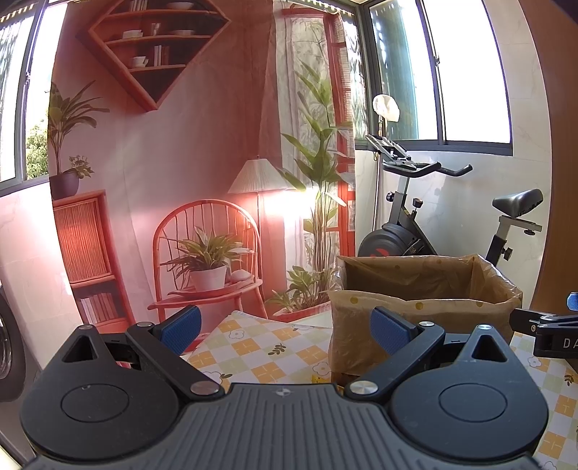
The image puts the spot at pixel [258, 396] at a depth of 2.2 inches.
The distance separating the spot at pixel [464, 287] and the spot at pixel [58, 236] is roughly 44.4 inches.
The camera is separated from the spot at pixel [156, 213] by 32.0 inches.
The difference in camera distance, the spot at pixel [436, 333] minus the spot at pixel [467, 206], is -43.7 inches.
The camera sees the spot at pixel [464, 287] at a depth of 18.0 inches.
